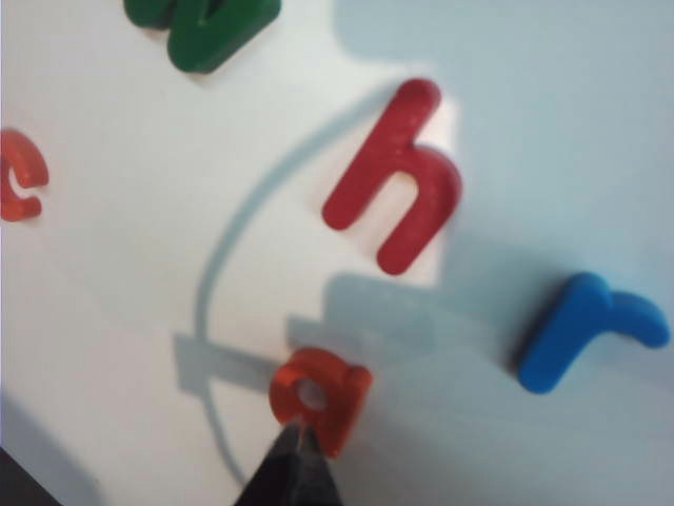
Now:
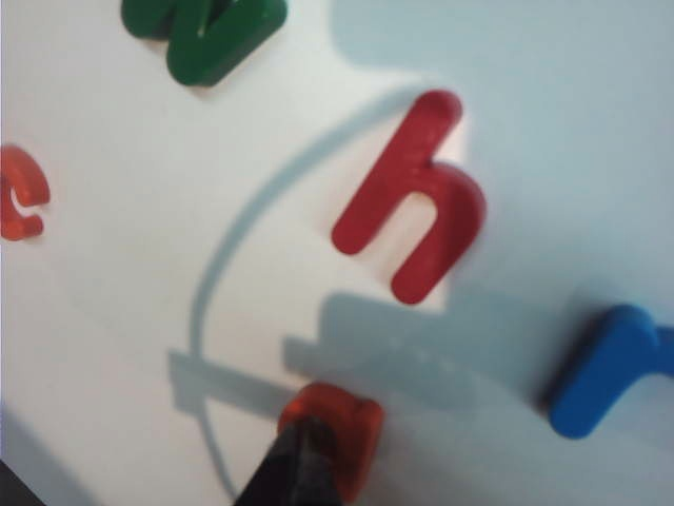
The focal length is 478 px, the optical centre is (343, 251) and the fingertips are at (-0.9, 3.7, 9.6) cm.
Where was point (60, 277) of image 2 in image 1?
[59, 259]
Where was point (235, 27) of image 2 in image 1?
[234, 18]
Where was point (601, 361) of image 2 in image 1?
[563, 321]
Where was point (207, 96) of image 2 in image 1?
[206, 83]
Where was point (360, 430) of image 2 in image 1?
[351, 393]
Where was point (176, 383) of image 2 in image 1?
[181, 365]
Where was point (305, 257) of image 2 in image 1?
[299, 234]
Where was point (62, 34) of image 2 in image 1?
[65, 23]
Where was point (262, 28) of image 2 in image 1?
[259, 20]
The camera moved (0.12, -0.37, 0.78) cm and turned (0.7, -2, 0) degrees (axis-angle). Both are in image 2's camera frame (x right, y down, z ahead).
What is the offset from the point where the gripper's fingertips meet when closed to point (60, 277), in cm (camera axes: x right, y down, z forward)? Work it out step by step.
In image 1: (59, 259)
Lens distortion: small
With the camera's turn undone = (59, 259) rotated by (-0.7, 2, 0) degrees = (81, 265)
Shift in x = 81 - 60 = 21 px
Pixels from centre = 81 - 343 = -262 px
Depth = (focal length * move right - pixels from centre * move ahead) / shift = (478 * 0.12 - (-262) * 0.78) / 21 = (57.36 - (-204.36)) / 21 = 261.72 / 21 = 12.5 cm
Right of the camera = (x - centre x) * depth / focal length = (60 - 343) * 12.5 / 478 = -7.4 cm
Down from the camera = (y - centre y) * depth / focal length = (277 - 251) * 12.5 / 478 = 0.7 cm
From the fingertips = (right, down, depth) - fingertips = (-7.4, 0.7, 12.5) - (-0.9, 3.7, 9.6) = (-6.5, -3.0, 2.9) cm
Would the fingertips close on that exact spot? no
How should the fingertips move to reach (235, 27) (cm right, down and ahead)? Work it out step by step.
In image 1: (234, 18)
Lens distortion: small
With the camera's turn undone = (234, 18) rotated by (-0.7, 2, 0) degrees = (252, 27)
Shift in x = 252 - 235 = 17 px
Pixels from centre = 252 - 343 = -91 px
Depth = (focal length * move right - pixels from centre * move ahead) / shift = (478 * 0.12 - (-91) * 0.78) / 17 = (57.36 - (-70.98)) / 17 = 128.34 / 17 = 7.5 cm
Right of the camera = (x - centre x) * depth / focal length = (235 - 343) * 7.5 / 478 = -1.7 cm
Down from the camera = (y - centre y) * depth / focal length = (27 - 251) * 7.5 / 478 = -3.5 cm
From the fingertips = (right, down, depth) - fingertips = (-1.7, -3.5, 7.5) - (-0.9, 3.7, 9.6) = (-0.8, -7.2, -2.1) cm
Would the fingertips close on that exact spot? no
